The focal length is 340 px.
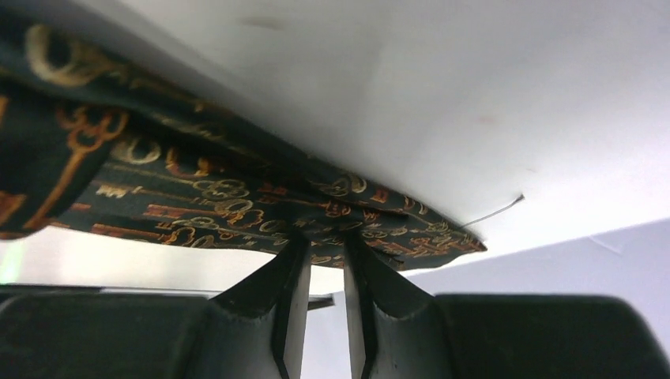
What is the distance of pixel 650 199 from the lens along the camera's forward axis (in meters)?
0.178

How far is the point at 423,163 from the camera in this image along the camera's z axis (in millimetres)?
103

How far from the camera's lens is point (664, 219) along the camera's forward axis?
24.9 centimetres

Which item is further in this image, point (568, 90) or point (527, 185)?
point (527, 185)

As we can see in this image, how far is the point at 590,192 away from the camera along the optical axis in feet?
0.500

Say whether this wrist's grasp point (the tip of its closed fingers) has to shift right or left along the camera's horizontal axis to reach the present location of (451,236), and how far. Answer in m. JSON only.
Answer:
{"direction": "right", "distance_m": 0.068}

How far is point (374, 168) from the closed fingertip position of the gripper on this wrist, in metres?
0.056

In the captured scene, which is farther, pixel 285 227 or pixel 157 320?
pixel 285 227

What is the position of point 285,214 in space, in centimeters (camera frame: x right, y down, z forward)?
(-1.5, 0.8, 11.1)

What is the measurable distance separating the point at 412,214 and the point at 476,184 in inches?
1.04

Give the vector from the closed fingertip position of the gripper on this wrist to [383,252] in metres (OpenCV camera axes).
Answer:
(0.029, 0.014, 0.025)

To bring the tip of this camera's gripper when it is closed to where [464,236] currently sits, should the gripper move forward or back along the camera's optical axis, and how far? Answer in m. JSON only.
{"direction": "forward", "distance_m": 0.048}

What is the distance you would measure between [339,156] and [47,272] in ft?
0.511

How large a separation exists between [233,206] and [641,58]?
0.101 meters

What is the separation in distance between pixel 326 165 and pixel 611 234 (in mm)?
287

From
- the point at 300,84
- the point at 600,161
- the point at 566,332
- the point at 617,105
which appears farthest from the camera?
the point at 600,161

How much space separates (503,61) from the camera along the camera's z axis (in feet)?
0.214

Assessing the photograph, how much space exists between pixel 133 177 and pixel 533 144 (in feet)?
0.349

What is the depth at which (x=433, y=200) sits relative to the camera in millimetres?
135

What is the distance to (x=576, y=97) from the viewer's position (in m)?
0.079

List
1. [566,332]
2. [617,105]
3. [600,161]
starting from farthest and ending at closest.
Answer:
[600,161], [617,105], [566,332]

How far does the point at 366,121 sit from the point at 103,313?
0.202ft

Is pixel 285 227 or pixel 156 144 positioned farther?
pixel 285 227

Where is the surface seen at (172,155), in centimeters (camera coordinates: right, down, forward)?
(-3.3, -0.7, 7.1)

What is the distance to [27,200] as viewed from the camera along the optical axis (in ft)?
0.210

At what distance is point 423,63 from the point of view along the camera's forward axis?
63mm

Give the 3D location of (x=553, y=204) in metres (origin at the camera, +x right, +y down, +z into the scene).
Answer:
(0.108, 0.008, 0.166)
